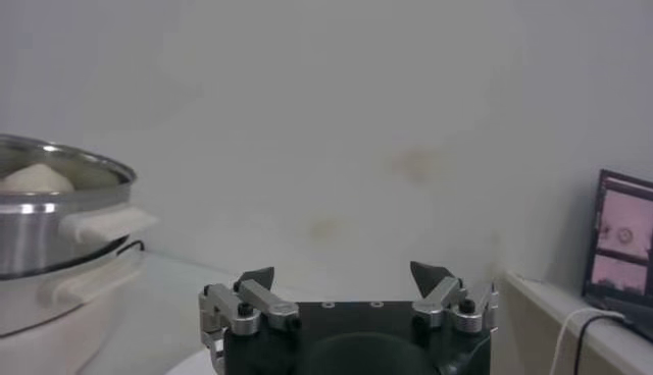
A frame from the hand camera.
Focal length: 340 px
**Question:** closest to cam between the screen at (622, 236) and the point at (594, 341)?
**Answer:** the point at (594, 341)

